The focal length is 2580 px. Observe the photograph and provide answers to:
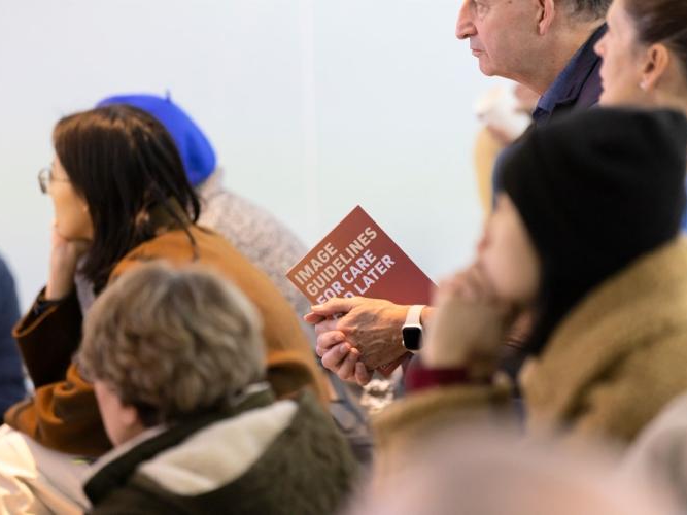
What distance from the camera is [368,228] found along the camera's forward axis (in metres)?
5.08

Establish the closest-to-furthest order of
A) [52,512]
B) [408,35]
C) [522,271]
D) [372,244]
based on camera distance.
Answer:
[522,271] → [372,244] → [52,512] → [408,35]

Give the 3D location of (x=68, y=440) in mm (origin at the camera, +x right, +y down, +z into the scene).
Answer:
(-639, 425, 6004)

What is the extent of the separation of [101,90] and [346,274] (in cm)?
511

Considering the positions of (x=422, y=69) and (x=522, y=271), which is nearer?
(x=522, y=271)

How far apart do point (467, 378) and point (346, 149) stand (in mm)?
7215

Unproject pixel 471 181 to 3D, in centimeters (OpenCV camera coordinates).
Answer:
(50, -30, 1013)

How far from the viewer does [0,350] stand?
7375 mm

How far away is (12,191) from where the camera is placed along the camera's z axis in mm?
10209

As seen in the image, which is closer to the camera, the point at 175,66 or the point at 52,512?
the point at 52,512

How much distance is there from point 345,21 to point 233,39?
20.1 inches

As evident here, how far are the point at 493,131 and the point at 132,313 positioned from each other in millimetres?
5922

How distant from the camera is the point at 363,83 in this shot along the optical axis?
986 cm

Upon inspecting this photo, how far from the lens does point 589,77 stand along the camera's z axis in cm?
493

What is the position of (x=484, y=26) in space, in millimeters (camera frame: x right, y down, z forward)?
(292, -478, 5338)

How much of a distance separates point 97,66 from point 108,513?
6453 millimetres

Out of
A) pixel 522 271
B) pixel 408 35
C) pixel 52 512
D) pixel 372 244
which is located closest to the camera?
pixel 522 271

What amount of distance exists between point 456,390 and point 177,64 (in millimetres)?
7444

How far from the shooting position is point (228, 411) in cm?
397

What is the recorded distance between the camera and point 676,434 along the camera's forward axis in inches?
99.5

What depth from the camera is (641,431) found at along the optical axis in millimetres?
2655

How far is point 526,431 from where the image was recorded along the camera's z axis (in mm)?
2629

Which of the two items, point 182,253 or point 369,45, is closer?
point 182,253
